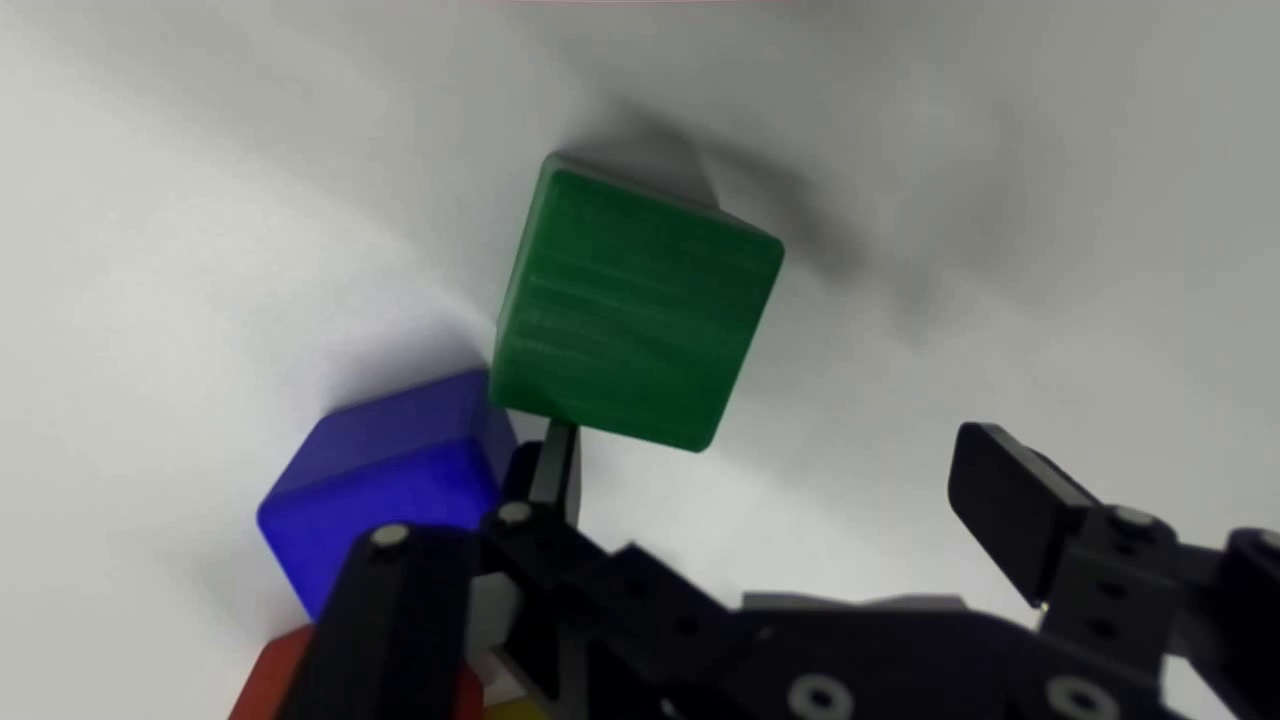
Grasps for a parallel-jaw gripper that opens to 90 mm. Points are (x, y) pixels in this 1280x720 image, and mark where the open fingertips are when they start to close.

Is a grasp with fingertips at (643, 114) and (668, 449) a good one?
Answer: Yes

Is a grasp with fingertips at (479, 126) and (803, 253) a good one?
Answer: Yes

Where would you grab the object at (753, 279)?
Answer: [[457, 234], [758, 345]]

